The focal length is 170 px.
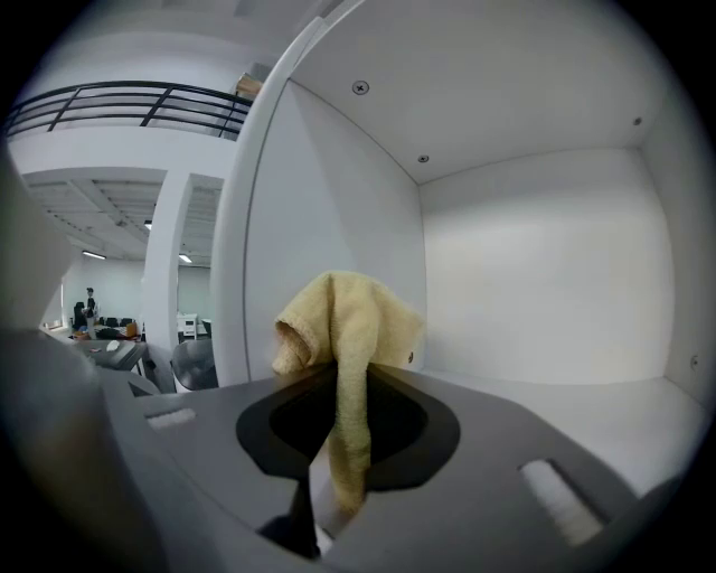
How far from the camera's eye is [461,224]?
0.22m

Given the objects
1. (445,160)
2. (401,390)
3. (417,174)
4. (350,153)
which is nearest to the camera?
(401,390)

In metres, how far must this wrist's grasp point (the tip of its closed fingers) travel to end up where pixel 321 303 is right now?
0.04

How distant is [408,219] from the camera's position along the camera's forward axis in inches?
8.57

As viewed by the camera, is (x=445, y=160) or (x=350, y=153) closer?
(x=350, y=153)

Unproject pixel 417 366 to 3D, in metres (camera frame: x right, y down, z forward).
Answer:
(0.088, 0.122, 0.225)

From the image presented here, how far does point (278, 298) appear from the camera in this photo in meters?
0.09

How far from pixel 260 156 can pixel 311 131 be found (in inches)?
2.18

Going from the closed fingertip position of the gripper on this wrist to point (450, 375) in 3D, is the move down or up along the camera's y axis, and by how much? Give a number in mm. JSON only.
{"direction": "down", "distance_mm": 82}

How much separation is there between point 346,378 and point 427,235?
236mm

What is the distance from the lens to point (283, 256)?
91 mm

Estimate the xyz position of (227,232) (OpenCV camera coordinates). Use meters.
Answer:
(-0.064, -0.025, 0.070)

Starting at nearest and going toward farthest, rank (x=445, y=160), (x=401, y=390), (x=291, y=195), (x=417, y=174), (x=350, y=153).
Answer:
(x=401, y=390) → (x=291, y=195) → (x=350, y=153) → (x=445, y=160) → (x=417, y=174)

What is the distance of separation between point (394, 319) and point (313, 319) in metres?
0.06

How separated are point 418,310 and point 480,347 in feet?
0.34

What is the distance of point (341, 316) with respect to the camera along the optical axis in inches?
4.21

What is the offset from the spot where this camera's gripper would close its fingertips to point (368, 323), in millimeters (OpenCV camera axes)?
(14, -27, 0)

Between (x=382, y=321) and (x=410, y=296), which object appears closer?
(x=382, y=321)

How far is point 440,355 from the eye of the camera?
23.3 cm

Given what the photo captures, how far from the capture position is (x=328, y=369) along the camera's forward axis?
9.5cm

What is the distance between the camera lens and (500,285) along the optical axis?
18.1 cm

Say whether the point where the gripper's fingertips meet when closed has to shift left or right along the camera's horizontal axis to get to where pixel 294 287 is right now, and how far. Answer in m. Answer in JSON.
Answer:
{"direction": "left", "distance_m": 0.031}

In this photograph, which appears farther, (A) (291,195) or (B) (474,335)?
(B) (474,335)

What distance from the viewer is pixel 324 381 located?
0.08 meters

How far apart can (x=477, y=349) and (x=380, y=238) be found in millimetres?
200

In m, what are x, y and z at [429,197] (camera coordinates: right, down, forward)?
(0.116, -0.139, 0.247)

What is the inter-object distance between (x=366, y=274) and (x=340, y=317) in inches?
1.98
